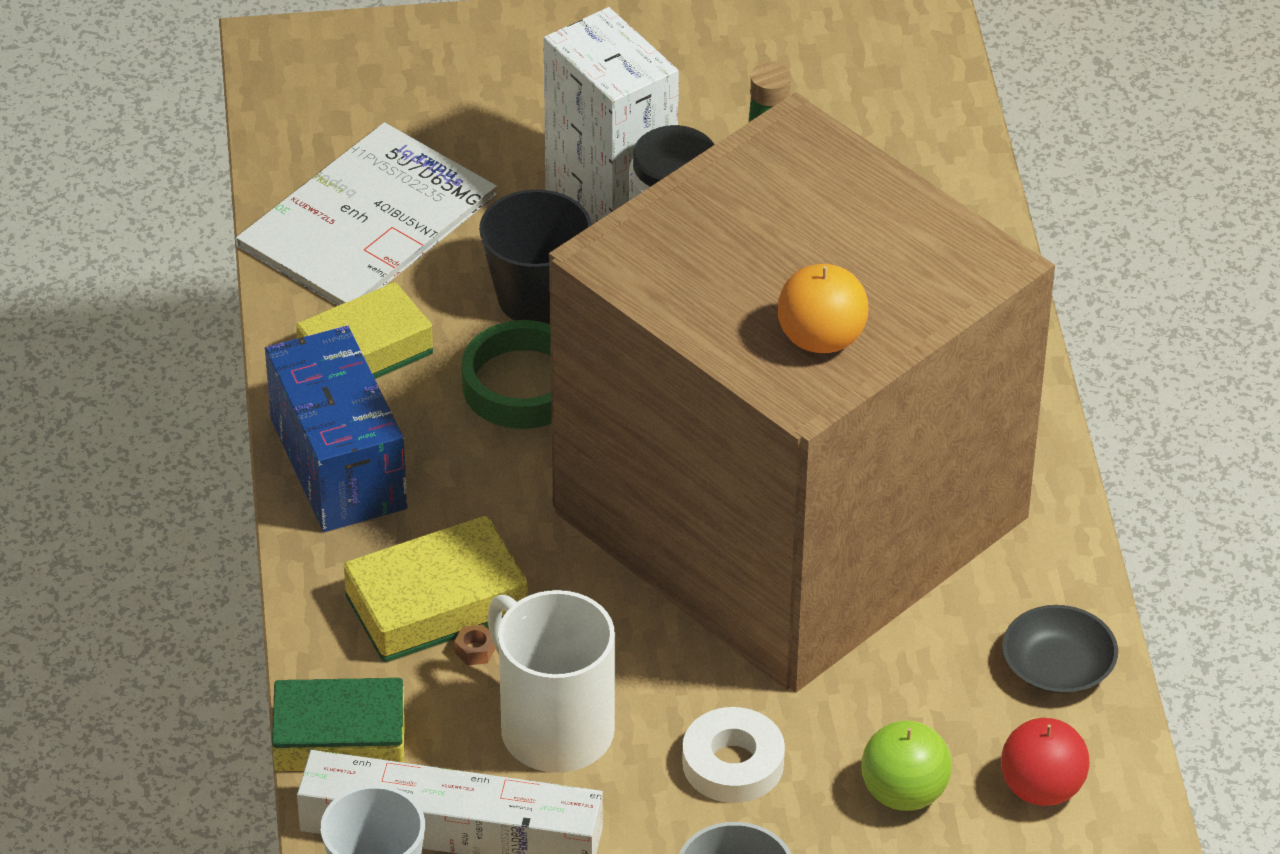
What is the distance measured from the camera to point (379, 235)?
3.27m

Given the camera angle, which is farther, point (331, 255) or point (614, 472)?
point (331, 255)

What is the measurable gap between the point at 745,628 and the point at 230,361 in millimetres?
1336

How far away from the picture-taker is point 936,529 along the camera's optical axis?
298.0cm

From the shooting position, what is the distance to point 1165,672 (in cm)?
390.1

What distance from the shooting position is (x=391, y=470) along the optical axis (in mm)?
3045

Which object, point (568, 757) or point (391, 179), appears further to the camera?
point (391, 179)

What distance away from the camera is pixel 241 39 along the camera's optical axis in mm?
3454

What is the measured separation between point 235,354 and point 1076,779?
5.060ft

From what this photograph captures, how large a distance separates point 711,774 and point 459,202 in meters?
0.62

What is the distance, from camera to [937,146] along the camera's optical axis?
3.37 meters

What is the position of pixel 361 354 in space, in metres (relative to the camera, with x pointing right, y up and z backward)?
(-0.207, 0.054, -3.085)

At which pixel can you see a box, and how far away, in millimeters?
[463, 806], 2832 millimeters

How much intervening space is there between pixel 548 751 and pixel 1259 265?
5.299ft

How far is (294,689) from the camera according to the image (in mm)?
2916

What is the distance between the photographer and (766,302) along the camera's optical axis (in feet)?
9.40

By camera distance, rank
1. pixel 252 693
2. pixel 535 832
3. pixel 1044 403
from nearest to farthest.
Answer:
pixel 535 832 → pixel 1044 403 → pixel 252 693

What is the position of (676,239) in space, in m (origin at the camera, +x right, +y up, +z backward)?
(0.026, 0.132, -2.910)
